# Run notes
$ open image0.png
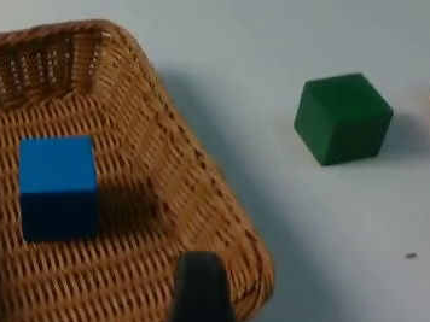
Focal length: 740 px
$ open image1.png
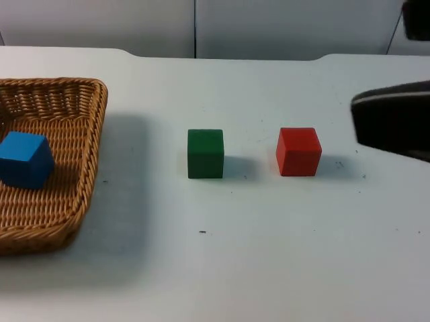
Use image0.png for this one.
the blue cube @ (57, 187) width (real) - 1.9 in.
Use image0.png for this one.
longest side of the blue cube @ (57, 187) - 2.7 in.
